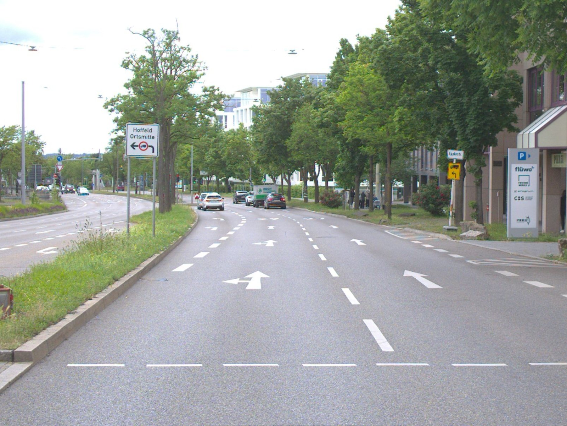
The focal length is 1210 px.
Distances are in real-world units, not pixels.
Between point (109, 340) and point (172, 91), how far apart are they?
58.4m

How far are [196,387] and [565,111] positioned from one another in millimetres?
36535

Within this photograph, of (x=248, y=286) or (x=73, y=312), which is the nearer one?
(x=73, y=312)

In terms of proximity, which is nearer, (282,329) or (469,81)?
(282,329)

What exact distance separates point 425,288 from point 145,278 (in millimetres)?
5059

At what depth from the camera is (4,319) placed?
11541 millimetres

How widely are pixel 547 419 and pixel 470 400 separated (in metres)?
0.89

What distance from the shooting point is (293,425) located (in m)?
8.07

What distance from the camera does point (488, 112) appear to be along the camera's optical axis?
45.6 metres

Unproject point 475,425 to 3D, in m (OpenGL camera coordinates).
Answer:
(1.28, -1.41, -8.11)

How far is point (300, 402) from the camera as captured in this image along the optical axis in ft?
29.7

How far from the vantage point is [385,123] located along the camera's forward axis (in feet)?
199

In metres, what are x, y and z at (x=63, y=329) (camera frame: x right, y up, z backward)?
(-2.27, -1.19, -12.56)

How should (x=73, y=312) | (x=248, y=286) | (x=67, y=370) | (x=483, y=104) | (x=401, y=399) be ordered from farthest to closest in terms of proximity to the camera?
1. (x=483, y=104)
2. (x=248, y=286)
3. (x=73, y=312)
4. (x=67, y=370)
5. (x=401, y=399)

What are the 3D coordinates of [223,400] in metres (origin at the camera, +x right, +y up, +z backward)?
(-0.44, -1.38, -9.03)

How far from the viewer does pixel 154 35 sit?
69.5 metres

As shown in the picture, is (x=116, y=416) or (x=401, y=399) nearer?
(x=116, y=416)

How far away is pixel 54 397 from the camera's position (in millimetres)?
9080

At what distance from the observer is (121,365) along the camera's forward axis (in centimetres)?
1085

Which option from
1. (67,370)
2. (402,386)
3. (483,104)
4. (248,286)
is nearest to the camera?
(402,386)

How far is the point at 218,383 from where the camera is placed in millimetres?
9881

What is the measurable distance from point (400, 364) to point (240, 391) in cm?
212

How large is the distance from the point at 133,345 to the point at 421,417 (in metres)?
4.76
